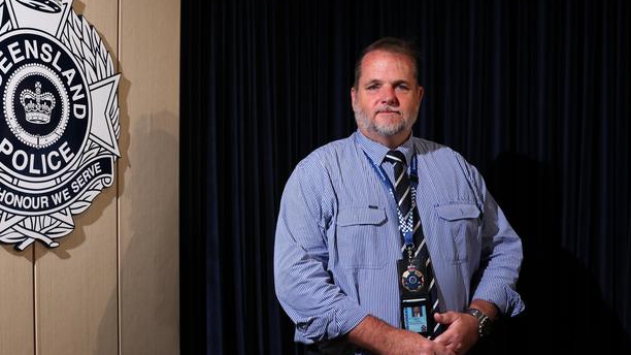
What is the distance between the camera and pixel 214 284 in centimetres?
253

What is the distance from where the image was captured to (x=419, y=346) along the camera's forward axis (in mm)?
1613

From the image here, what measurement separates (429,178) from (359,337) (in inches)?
22.5

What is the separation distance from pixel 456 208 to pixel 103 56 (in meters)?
1.29

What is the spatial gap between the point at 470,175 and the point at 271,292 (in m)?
1.11

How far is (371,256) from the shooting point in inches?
67.7

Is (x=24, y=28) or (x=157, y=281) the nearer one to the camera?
(x=24, y=28)

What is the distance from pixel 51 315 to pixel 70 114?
0.65 metres

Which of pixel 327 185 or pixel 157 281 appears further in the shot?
pixel 157 281

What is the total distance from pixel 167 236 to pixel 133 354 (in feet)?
1.52

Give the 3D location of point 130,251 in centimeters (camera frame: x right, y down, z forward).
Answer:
(-68, 27, 218)

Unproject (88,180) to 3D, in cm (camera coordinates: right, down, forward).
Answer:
(-76, 1, 197)

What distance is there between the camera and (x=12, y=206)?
1727 millimetres

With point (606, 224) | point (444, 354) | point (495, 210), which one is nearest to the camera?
point (444, 354)

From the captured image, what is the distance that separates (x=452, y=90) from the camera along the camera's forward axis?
2.60 metres

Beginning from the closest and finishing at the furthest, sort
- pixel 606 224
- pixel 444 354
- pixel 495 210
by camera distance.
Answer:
1. pixel 444 354
2. pixel 495 210
3. pixel 606 224

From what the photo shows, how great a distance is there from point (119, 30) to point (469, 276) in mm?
1475

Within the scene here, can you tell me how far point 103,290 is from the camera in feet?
6.80

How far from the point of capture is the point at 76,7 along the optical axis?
1931 mm

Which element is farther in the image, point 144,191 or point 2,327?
point 144,191

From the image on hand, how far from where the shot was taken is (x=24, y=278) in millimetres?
1781

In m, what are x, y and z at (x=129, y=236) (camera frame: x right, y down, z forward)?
(-0.68, 0.22, 2.17)

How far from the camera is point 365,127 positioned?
1.90m
